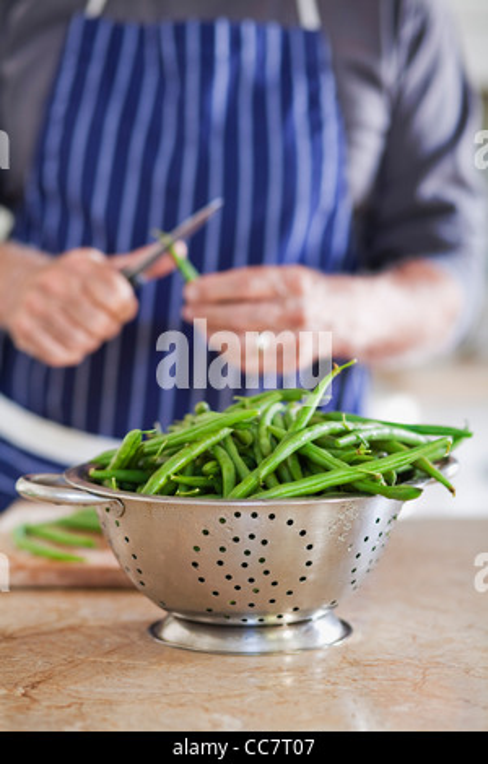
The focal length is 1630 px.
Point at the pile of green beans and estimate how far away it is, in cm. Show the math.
Pixel: (278, 452)
Opposite edges: (93, 462), (470, 436)
Size in pixels = √((470 - 93)² + (462 - 436)²) = 378 px
True size ≈ 22.7 cm
Distance from the camera = focal length × true size / size in pixels = 1630 × 22.7 / 378 = 97.9 cm
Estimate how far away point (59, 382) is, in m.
1.52
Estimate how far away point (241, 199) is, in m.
1.50
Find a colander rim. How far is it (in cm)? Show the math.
Pixel: (191, 501)
Opposite edges: (70, 485), (454, 472)
Size in pixels = √((454 - 70)² + (485 - 472)²) = 384 px
True size ≈ 23.4 cm
Distance from the camera = focal length × true size / size in pixels = 1630 × 23.4 / 384 = 99.3 cm
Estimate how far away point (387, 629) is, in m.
1.04
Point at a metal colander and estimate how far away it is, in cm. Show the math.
Pixel: (236, 559)
Opposite edges: (21, 494), (363, 579)
Size in pixels = √((363 - 21)² + (579 - 494)²) = 352 px
True size ≈ 20.6 cm
Distance from the camera = focal length × true size / size in pixels = 1630 × 20.6 / 352 = 95.4 cm
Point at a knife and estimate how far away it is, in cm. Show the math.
Pixel: (173, 239)
Opposite edges: (127, 278), (220, 199)
Size in pixels = √((220 - 127)² + (278 - 199)²) = 122 px
True size ≈ 9.3 cm
Distance from the camera = focal length × true size / size in pixels = 1630 × 9.3 / 122 = 124.3 cm
